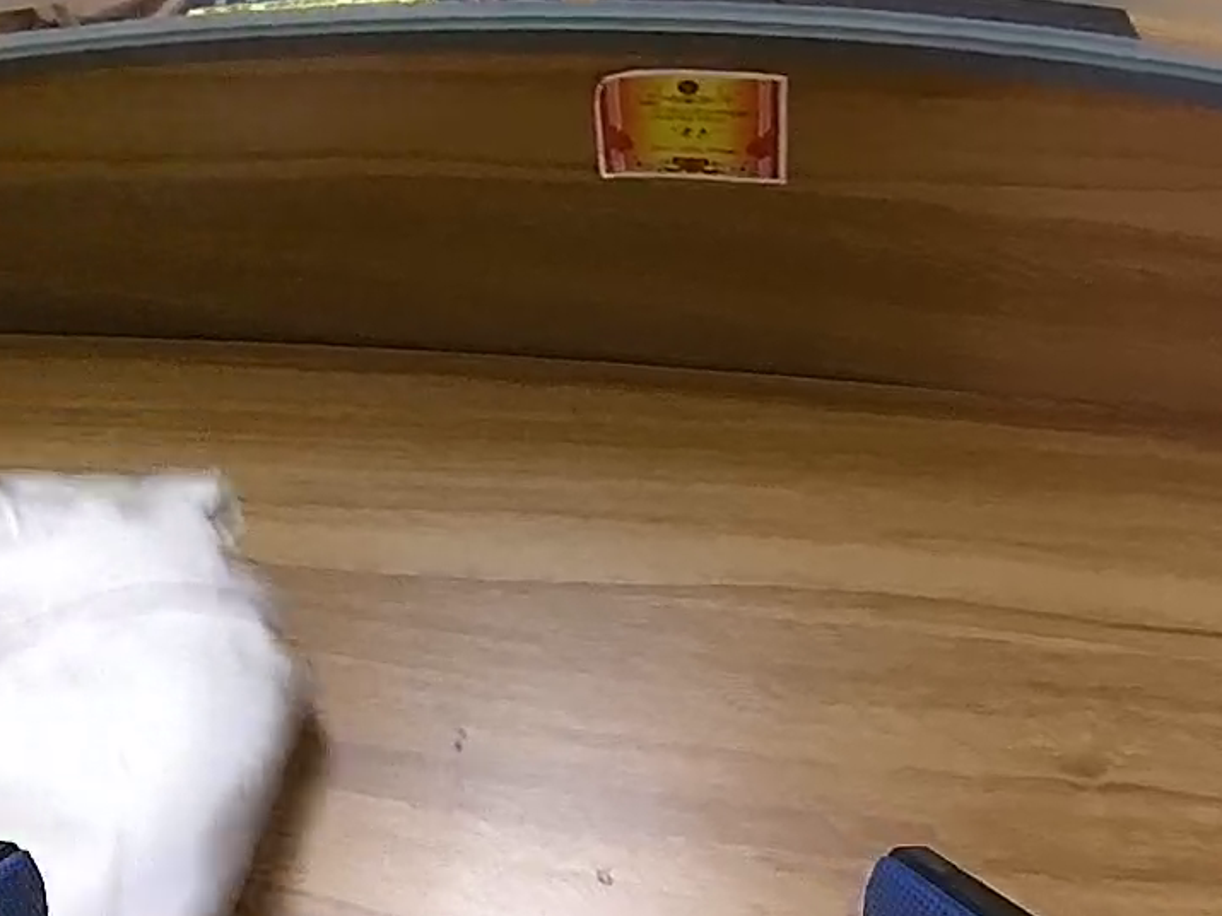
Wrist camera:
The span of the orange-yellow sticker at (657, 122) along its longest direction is 6 centimetres.
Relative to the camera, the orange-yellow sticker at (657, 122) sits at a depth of 39 centimetres.
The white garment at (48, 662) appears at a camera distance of 34 centimetres.
